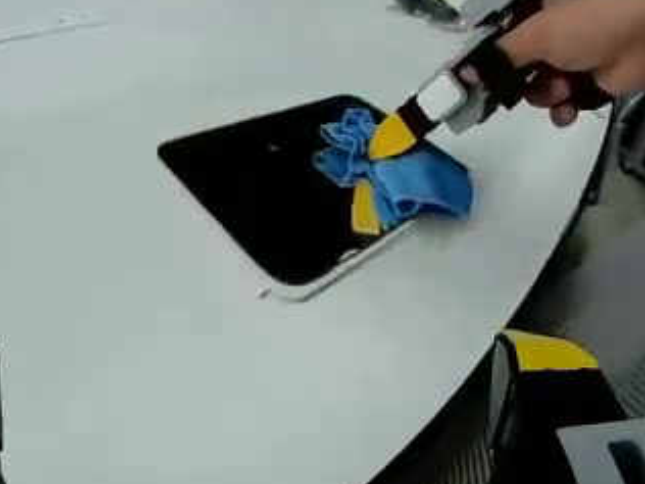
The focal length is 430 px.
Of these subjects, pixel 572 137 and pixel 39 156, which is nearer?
pixel 39 156

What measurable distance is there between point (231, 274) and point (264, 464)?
0.373 feet

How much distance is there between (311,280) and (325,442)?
3.81 inches

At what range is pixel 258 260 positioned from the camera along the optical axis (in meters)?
0.26

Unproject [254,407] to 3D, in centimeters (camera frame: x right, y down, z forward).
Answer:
(-3.0, 8.0, 19.7)

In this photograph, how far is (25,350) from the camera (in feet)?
0.58

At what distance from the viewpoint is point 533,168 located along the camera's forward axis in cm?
43.9

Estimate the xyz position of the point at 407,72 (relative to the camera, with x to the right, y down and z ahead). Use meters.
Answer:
(0.122, -0.224, 0.551)

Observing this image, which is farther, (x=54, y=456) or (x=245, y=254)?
(x=245, y=254)

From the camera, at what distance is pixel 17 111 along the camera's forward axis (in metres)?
0.31

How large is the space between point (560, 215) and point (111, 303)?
0.39 m

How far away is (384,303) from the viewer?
26.2 centimetres

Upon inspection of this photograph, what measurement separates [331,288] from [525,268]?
0.17 metres

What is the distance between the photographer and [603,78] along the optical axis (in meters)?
0.22

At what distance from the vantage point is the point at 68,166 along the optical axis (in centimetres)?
27.6

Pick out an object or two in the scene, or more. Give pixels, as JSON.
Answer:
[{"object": "mirror", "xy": [264, 172]}]

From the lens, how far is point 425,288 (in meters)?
0.28

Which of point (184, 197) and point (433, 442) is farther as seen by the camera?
point (184, 197)
